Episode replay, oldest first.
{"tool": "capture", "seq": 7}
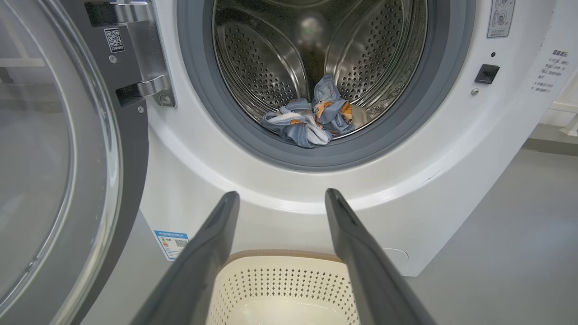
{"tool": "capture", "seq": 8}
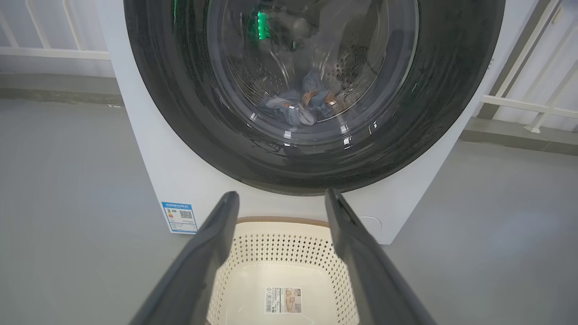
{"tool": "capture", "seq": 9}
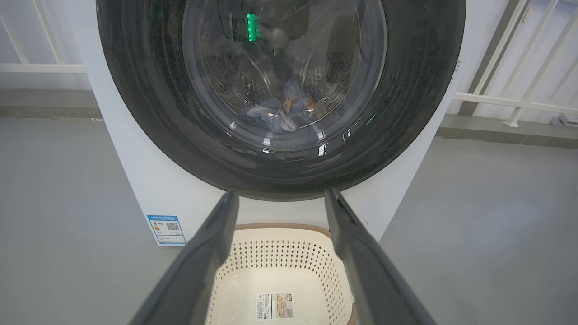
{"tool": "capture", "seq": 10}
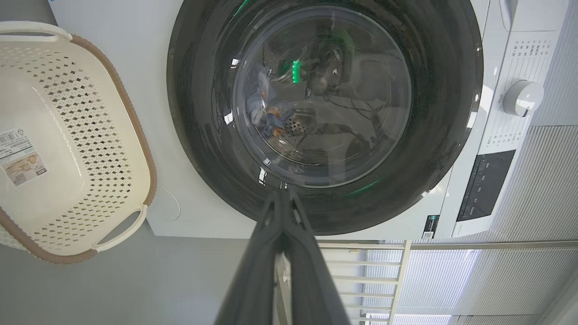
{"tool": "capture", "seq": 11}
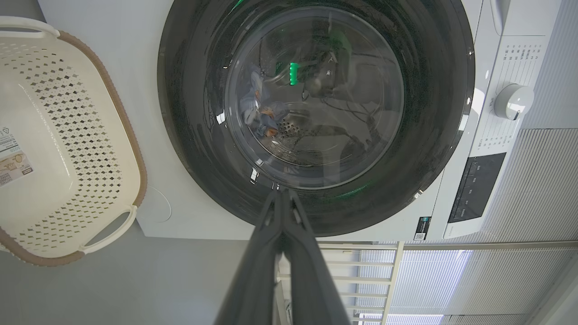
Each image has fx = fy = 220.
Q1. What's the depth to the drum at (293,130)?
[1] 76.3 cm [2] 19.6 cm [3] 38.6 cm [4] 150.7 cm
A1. [3] 38.6 cm

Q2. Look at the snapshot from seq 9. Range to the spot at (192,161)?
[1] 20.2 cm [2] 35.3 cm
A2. [2] 35.3 cm

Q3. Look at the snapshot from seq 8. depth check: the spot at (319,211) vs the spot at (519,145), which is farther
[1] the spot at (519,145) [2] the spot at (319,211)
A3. [1] the spot at (519,145)

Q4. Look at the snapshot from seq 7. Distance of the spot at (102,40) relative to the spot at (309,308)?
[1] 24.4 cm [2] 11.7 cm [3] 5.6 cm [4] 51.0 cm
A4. [4] 51.0 cm

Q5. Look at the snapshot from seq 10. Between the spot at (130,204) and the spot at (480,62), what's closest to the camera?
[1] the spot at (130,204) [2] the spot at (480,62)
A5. [2] the spot at (480,62)

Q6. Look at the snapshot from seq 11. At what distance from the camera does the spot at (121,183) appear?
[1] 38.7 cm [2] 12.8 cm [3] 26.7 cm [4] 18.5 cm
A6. [1] 38.7 cm

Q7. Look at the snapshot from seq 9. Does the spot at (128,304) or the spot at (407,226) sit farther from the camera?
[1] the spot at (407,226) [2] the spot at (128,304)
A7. [1] the spot at (407,226)

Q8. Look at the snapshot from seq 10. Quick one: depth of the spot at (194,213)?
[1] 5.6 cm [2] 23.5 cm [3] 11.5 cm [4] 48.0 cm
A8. [4] 48.0 cm

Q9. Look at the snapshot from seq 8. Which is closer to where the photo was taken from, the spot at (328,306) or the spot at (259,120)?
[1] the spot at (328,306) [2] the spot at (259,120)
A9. [2] the spot at (259,120)

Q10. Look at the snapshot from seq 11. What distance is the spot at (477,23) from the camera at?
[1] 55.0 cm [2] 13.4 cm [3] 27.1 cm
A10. [3] 27.1 cm

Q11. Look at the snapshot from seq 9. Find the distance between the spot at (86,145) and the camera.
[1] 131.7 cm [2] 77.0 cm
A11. [2] 77.0 cm

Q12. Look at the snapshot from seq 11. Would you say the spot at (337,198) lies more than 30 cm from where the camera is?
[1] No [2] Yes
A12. [2] Yes

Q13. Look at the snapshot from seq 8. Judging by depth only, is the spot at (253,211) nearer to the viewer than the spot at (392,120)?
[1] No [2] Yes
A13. [1] No

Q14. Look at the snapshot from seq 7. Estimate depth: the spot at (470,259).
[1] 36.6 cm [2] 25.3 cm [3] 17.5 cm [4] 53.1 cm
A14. [4] 53.1 cm

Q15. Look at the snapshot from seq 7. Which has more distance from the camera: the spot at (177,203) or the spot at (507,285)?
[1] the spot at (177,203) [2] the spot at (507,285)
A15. [2] the spot at (507,285)

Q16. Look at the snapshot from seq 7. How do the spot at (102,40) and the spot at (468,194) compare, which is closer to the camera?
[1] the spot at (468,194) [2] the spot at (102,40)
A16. [2] the spot at (102,40)

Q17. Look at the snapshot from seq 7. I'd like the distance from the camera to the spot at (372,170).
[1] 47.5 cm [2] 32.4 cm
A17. [2] 32.4 cm

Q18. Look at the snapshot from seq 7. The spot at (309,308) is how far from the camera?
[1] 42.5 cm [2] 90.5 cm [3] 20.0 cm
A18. [1] 42.5 cm

